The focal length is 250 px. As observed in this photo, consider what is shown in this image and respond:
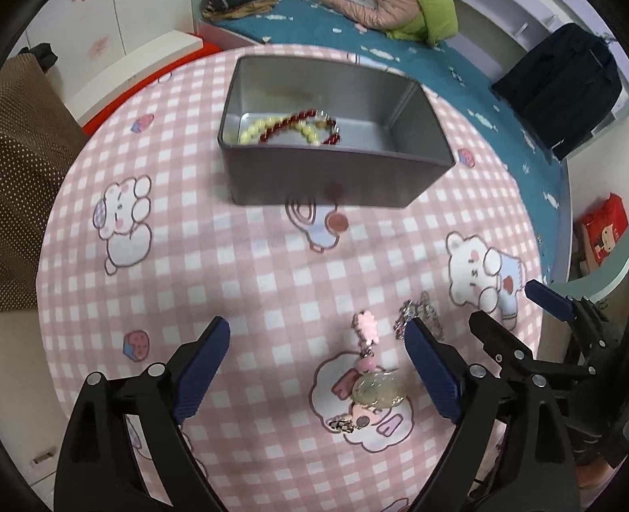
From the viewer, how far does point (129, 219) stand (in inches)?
5.95

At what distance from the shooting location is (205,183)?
0.170 meters

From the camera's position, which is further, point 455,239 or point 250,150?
point 455,239

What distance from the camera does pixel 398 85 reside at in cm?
16.1

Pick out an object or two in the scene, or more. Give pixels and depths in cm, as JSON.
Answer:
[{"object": "tablecloth", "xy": [244, 276], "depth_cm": 15.9}, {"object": "pendant", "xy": [378, 389], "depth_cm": 14.8}]

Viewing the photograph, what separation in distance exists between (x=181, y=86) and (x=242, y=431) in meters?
0.320

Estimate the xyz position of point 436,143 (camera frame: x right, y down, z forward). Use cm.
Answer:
(8.7, -8.0, 14.7)

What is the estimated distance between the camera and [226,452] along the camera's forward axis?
124 millimetres

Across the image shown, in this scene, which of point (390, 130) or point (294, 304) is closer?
point (294, 304)

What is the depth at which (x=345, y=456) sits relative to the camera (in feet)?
0.451

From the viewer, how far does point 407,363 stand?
164 mm

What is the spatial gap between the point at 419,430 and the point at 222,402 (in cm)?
15.5

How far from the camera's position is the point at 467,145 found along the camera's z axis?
0.788 ft

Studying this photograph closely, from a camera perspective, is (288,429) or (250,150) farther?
(288,429)

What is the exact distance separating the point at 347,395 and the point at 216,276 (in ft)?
0.398

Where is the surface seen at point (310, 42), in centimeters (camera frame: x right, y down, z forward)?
(-2.0, -78.8, 65.3)

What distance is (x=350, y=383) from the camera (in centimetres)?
15.3

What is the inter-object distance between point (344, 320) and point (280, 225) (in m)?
0.080
